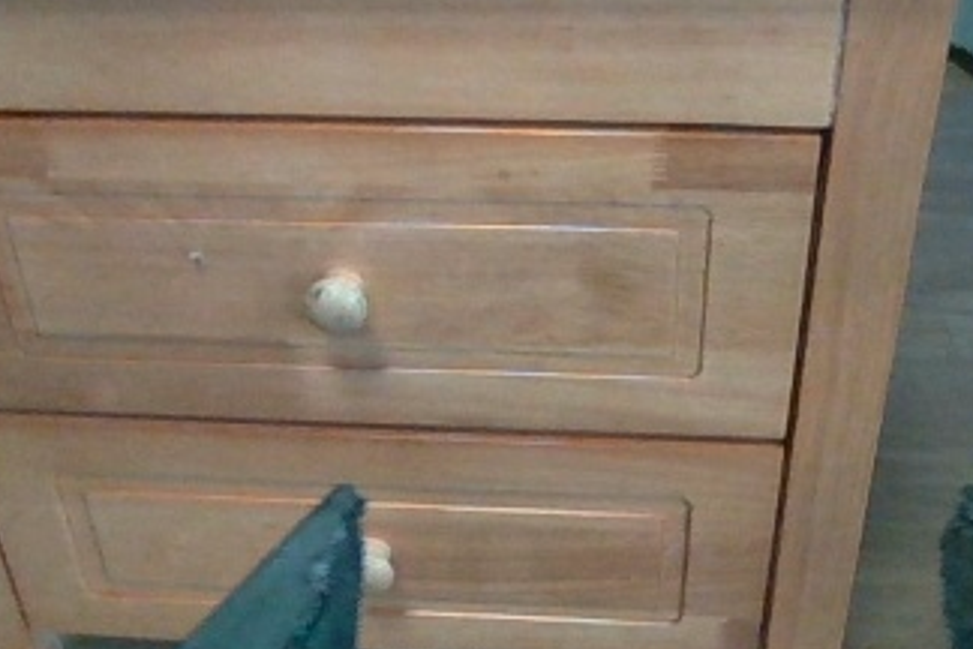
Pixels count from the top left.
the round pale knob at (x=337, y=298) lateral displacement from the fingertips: left: 8.6 cm
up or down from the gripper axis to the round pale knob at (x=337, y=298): down
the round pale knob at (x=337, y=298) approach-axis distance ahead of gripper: 31.7 cm
